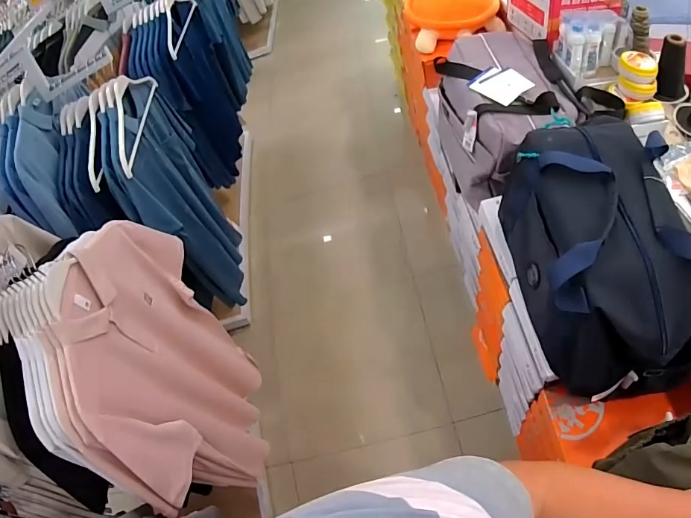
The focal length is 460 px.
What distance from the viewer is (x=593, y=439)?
71.0 centimetres

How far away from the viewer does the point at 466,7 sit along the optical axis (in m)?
1.20

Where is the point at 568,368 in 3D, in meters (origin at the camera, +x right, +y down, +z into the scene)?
(0.367, 0.183, 0.690)

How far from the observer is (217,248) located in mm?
1387

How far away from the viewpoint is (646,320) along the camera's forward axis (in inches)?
21.16

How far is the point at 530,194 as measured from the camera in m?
0.71

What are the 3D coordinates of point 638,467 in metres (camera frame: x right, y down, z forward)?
(0.367, 0.274, 0.463)

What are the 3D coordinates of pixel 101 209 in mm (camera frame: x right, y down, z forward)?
(-594, -127, 990)

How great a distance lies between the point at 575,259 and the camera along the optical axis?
22.24 inches

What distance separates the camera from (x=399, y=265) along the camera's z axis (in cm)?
184.4

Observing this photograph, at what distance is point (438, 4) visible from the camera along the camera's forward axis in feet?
4.05

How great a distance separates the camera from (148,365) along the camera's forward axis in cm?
81.1
